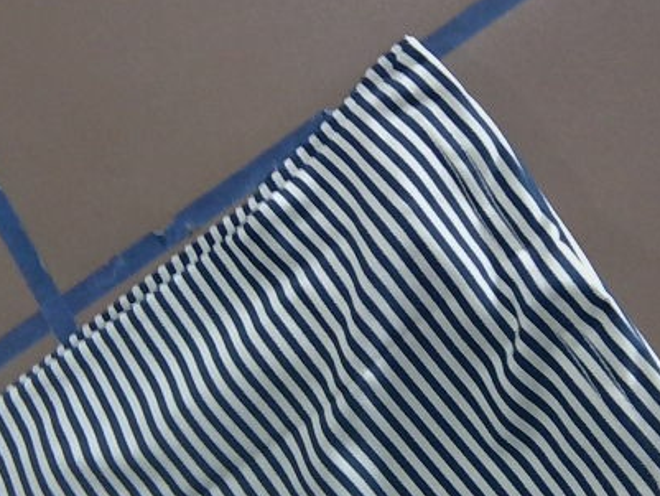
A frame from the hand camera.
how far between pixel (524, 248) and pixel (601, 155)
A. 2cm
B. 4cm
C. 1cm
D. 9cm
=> B
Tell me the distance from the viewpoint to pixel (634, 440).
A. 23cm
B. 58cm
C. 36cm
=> A
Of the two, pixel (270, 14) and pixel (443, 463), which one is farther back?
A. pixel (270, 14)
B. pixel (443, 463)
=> A
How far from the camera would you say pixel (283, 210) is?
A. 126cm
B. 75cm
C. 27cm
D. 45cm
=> C
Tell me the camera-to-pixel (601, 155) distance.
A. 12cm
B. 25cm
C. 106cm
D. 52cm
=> B
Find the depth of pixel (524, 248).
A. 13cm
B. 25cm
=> B
